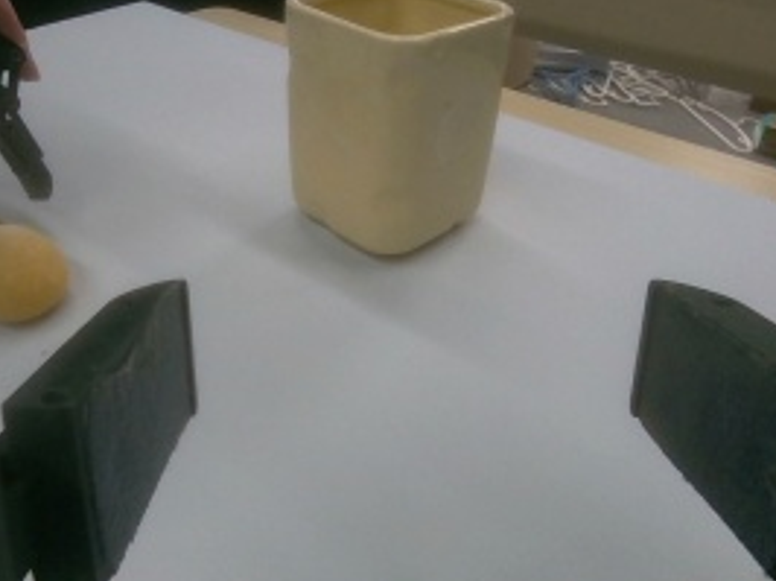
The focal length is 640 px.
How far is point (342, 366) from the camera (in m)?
0.26
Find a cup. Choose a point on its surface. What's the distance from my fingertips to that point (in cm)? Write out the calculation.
Where the fingertips would meet: at (405, 311), depth: about 11.2 cm
Cup: at (395, 39), depth: about 24.3 cm
Forward = object depth - fingertip depth = 24.3 - 11.2 = 13.1 cm
Right of the fingertips: about 0.7 cm
Down from the fingertips: about -9.7 cm
Straight-line distance = sqrt(forward^2 + right^2 + down^2) = sqrt(13.1^2 + 0.7^2 + (-9.7)^2) = 16.3 cm
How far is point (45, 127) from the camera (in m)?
0.41
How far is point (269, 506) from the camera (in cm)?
20.7
